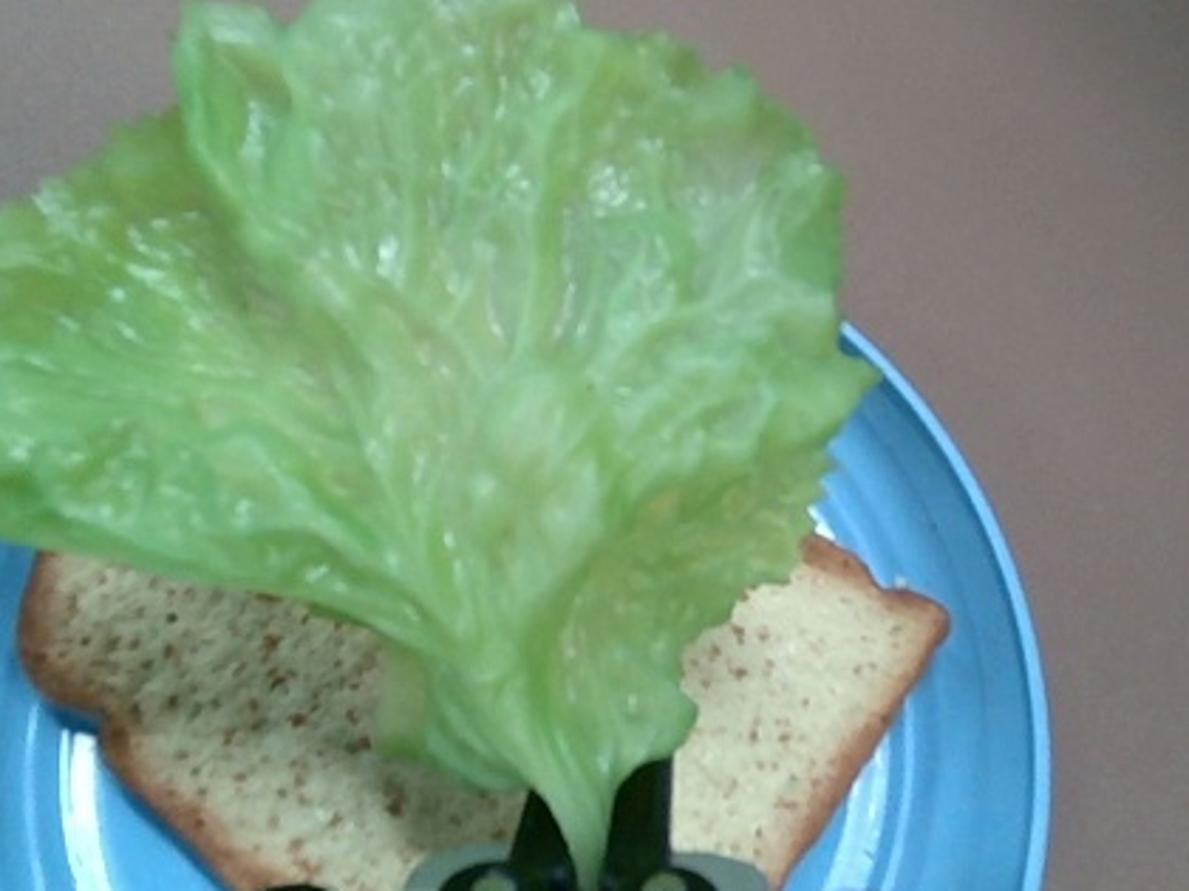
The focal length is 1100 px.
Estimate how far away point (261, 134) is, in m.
0.13
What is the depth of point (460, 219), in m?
0.14
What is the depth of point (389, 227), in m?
0.13
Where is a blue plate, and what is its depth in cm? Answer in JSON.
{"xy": [1, 864], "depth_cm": 16.8}
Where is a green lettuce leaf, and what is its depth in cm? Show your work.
Pixel: (434, 332)
Opposite edges: (95, 158), (798, 536)
Size in the image = sqrt((798 - 95)^2 + (536 - 158)^2) = 798 px
Real size ≈ 10.3 cm
Distance from the camera = focal length * real size / size in the image = 1100 * 10.3 / 798 = 14.2 cm
